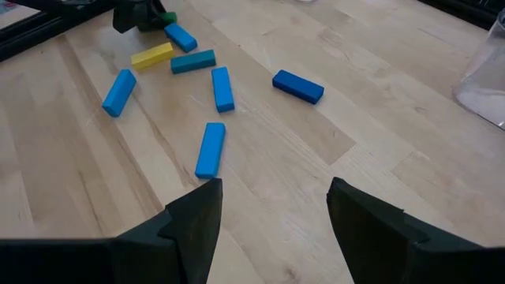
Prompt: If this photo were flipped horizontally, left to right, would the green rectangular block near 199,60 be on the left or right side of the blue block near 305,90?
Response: right

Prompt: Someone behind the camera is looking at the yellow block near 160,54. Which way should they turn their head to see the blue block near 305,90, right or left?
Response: right

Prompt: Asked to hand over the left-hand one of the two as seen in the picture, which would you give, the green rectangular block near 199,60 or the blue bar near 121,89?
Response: the blue bar

